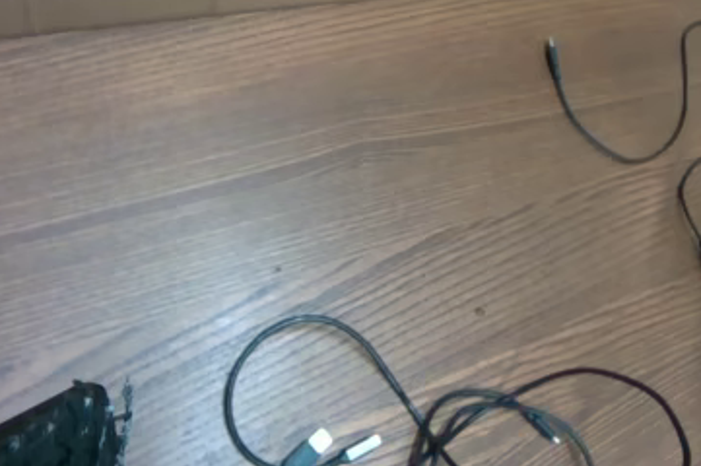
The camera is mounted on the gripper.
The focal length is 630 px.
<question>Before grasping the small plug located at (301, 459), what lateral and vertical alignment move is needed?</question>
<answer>91 millimeters to the left, 299 millimeters down.</answer>
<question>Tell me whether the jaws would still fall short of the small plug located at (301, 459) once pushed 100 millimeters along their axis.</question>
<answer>Yes.</answer>
